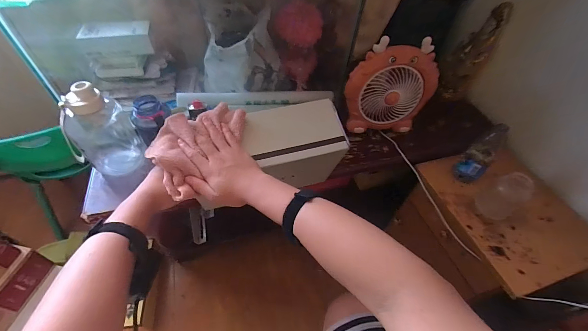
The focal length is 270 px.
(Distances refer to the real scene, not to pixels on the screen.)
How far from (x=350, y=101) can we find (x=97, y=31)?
0.746 meters

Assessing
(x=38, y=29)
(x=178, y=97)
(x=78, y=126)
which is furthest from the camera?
(x=38, y=29)

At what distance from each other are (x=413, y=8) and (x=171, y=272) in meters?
1.312

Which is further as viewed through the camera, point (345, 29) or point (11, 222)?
point (11, 222)

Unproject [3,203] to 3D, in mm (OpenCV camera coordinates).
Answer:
(-1295, 169, 1198)

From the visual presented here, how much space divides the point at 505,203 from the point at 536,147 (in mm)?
393

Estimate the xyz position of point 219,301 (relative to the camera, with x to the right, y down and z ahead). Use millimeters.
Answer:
(-262, 481, 953)

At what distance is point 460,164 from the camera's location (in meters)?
0.753

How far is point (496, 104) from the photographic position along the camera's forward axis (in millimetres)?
1008

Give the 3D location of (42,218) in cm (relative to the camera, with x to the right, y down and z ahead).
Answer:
(-105.6, 22.3, 112.9)

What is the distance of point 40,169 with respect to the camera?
2.908 ft

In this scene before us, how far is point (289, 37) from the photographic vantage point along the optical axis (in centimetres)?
85.9

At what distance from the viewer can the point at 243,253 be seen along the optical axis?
1031 mm

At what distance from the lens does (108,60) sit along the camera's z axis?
0.768m

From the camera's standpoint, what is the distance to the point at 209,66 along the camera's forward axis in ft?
2.570

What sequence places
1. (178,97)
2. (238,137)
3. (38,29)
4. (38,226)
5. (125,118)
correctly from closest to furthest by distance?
(238,137) < (125,118) < (178,97) < (38,29) < (38,226)

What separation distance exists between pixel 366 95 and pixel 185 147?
1.675 ft

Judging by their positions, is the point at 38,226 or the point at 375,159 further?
the point at 38,226

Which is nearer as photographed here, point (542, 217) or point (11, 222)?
point (542, 217)

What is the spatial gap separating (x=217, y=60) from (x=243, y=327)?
87.0 centimetres

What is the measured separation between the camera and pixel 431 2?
906 millimetres

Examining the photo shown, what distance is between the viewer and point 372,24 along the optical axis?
2.891ft

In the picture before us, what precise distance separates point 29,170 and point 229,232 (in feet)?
2.220
